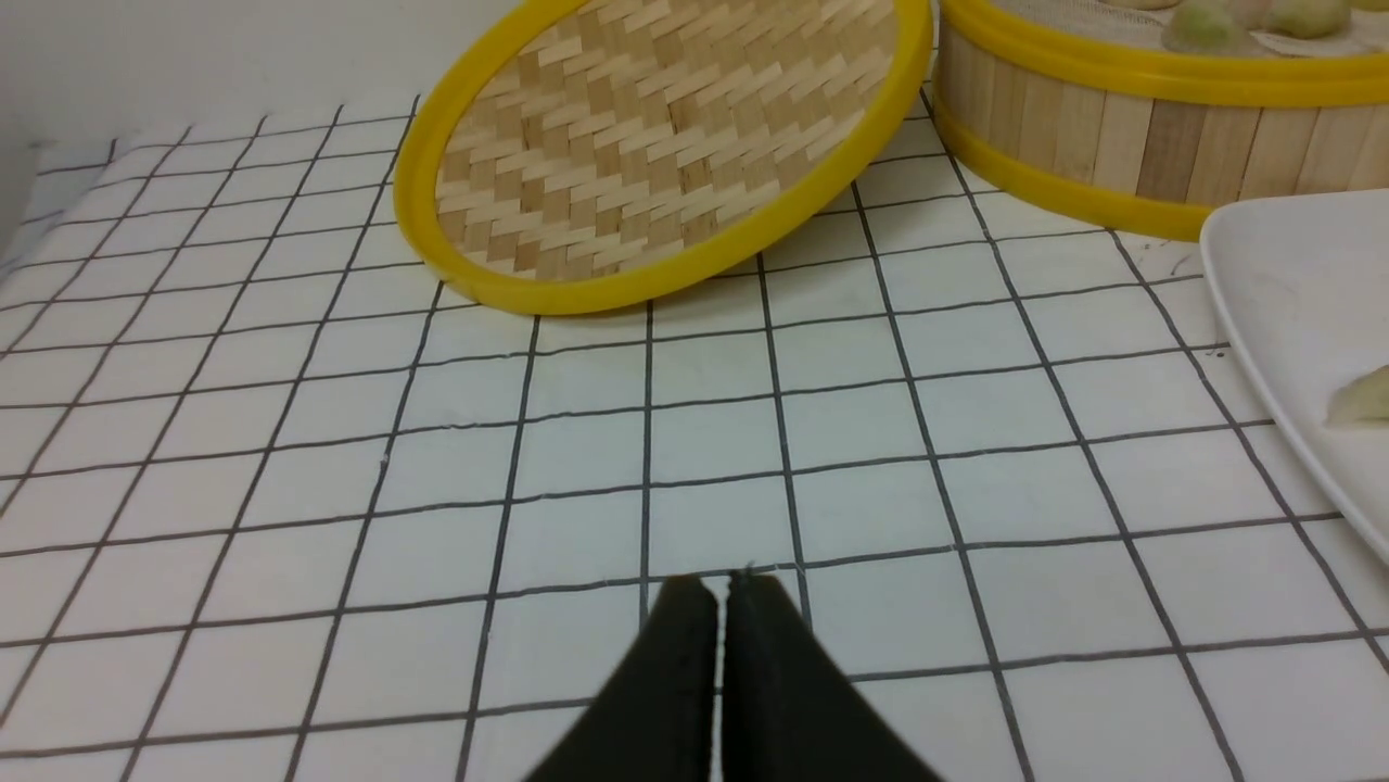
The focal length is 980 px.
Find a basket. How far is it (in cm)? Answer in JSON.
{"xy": [1096, 142], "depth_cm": 38.7}
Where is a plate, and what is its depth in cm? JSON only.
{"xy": [1290, 292], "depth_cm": 35.5}
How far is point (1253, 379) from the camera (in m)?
0.314
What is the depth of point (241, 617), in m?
0.303
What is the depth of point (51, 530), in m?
0.340
